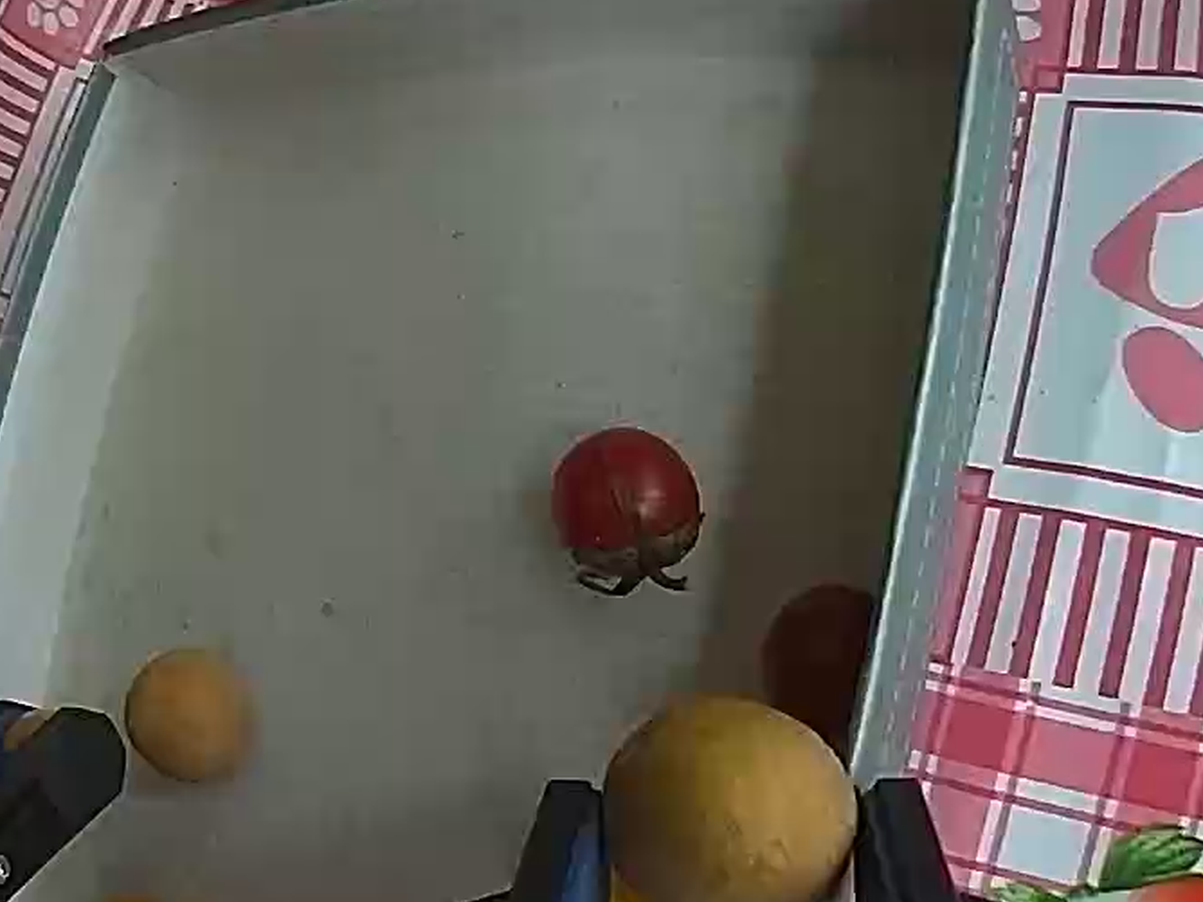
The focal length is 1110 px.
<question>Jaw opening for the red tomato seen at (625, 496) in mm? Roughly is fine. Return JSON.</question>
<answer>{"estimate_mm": 23}</answer>
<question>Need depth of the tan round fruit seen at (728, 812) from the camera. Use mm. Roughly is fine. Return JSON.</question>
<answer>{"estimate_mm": 109}</answer>
